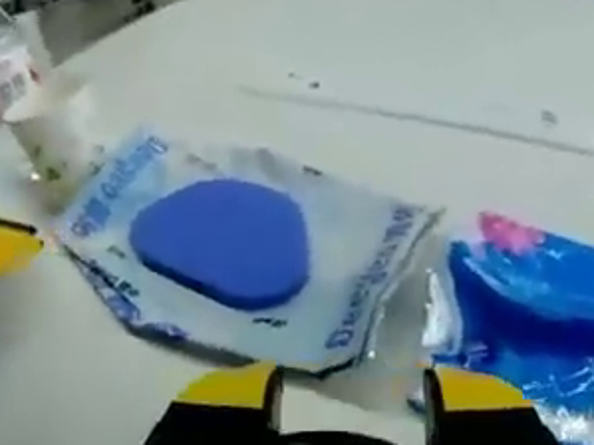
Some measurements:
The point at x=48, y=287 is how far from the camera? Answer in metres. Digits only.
0.225
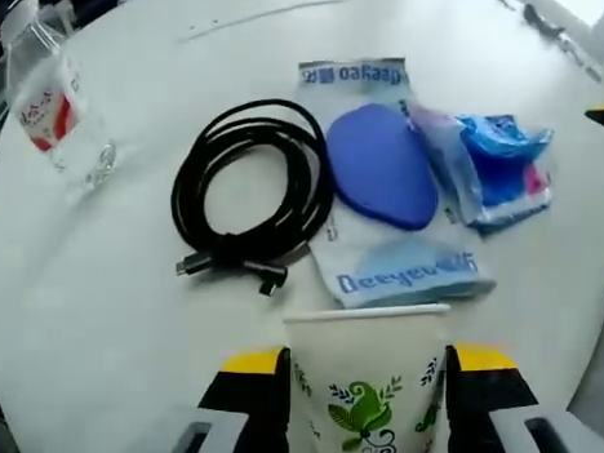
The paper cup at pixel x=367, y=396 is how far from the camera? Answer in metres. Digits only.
0.080
